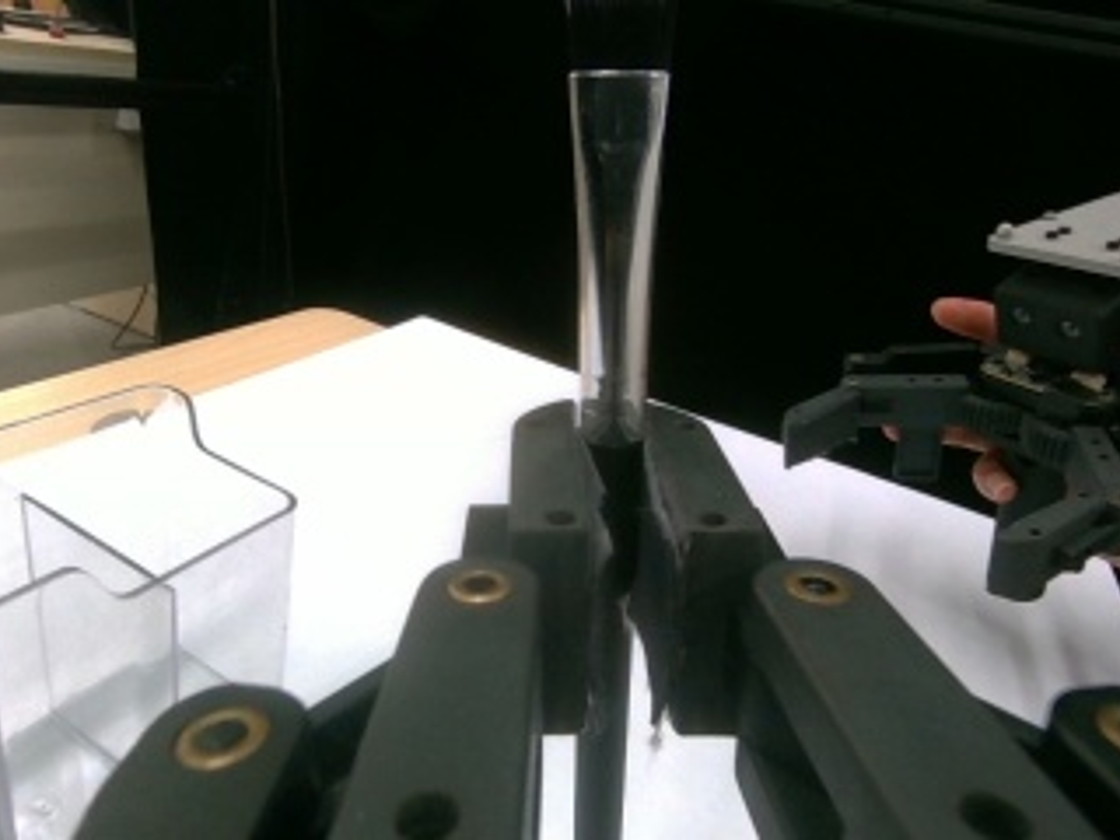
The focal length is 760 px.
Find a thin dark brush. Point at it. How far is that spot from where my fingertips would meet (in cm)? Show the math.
Where the fingertips would meet: pixel (598, 469), depth ≈ 11.4 cm
Thin dark brush: pixel (610, 36), depth ≈ 7.6 cm
Forward = object depth − fingertip depth = 7.6 − 11.4 = -3.8 cm
Right of the fingertips ≈ -0.2 cm
Down from the fingertips ≈ -4.6 cm
Distance = √(forward² + right² + down²) = √((-3.8)² + (-0.2)² + (-4.6)²) = 6.0 cm
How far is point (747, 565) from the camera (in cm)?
7.6
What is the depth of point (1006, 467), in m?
0.325
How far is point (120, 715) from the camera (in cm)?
17.6
